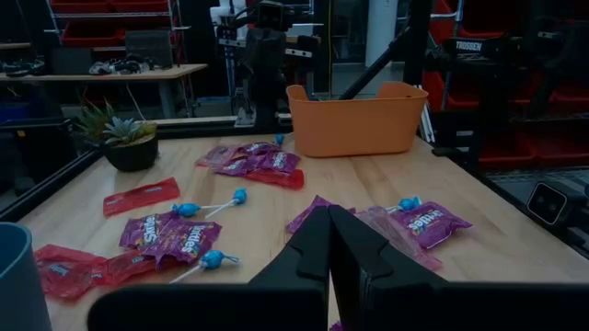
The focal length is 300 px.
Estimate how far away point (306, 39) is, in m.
0.557
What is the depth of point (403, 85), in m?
0.665
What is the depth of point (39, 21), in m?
3.107
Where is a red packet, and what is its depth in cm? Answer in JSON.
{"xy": [162, 191], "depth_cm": 48.9}
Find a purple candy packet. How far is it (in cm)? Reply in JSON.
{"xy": [375, 216], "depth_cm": 39.0}
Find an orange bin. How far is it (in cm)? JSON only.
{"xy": [364, 127], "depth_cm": 57.0}
